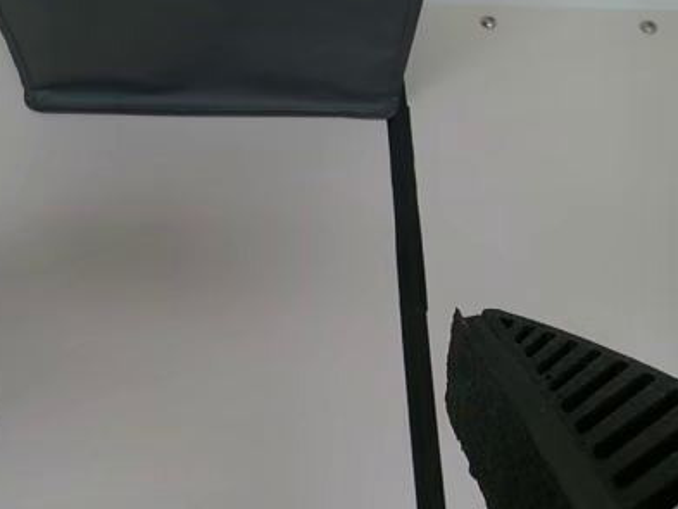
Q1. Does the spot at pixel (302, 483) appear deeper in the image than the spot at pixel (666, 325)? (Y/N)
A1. N.

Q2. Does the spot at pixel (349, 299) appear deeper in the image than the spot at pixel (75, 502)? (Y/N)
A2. Y.

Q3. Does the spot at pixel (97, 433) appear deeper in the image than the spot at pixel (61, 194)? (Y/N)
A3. N.

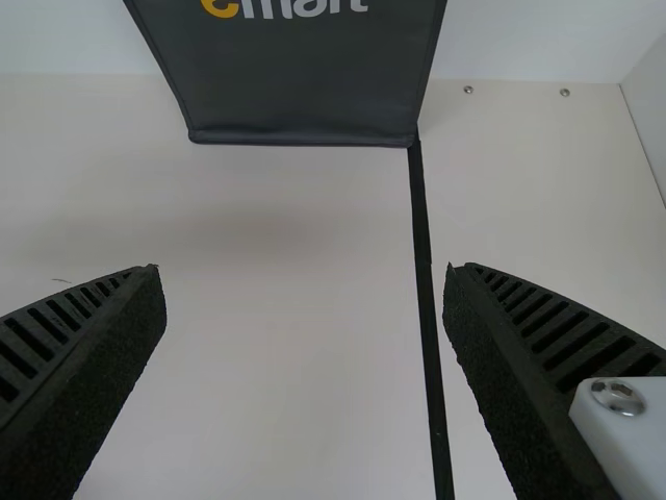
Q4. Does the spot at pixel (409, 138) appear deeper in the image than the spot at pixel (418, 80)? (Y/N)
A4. Y.

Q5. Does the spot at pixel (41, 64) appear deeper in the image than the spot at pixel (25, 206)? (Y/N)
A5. Y.

